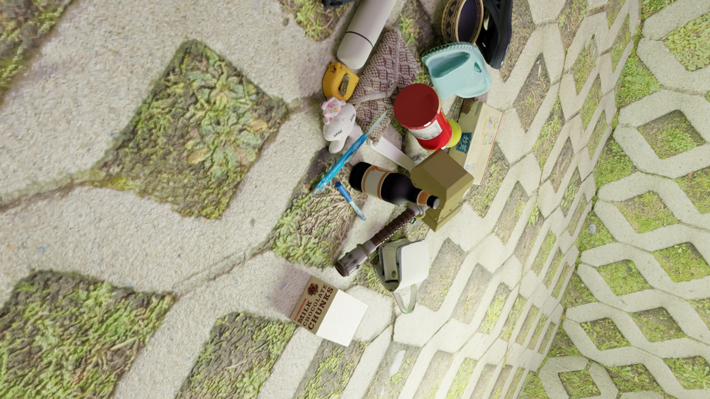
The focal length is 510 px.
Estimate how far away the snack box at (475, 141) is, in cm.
132.9
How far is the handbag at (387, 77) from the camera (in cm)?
94.8
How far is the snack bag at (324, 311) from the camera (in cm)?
105.2
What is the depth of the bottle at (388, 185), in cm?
96.1
